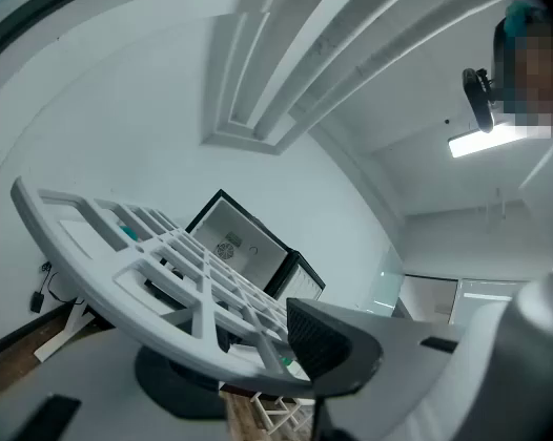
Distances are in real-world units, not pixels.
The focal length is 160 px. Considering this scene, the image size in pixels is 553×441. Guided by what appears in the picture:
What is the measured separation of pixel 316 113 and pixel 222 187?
811mm

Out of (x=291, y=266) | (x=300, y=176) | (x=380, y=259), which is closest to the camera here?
(x=291, y=266)

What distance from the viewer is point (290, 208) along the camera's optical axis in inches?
53.19

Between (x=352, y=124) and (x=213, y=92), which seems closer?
(x=213, y=92)

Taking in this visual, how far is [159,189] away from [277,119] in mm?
960

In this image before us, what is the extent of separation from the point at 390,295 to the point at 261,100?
9.806 feet

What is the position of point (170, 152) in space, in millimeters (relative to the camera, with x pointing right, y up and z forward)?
(-631, 417, 788)

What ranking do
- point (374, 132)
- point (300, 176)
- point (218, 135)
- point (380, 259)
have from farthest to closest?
point (380, 259) > point (374, 132) > point (300, 176) > point (218, 135)

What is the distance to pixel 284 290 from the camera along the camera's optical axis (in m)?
0.63

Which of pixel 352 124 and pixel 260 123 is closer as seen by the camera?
pixel 260 123

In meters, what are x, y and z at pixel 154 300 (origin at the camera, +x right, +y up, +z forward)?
(-0.414, -0.283, 0.415)

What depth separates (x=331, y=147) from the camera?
5.724ft

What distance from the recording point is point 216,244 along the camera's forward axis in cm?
75.1

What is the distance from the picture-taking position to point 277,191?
1.31 metres

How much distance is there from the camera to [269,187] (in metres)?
1.28

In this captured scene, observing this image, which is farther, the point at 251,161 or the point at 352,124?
the point at 352,124

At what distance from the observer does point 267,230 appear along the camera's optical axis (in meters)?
0.66

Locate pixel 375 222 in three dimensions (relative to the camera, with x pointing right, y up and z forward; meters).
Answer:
(1.337, -0.022, 1.990)

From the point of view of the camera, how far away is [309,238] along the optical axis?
1.41 meters

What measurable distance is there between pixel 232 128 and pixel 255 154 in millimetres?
307

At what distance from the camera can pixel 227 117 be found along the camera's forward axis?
110.2 cm

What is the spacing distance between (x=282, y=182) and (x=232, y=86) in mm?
818

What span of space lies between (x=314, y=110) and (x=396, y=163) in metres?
1.68
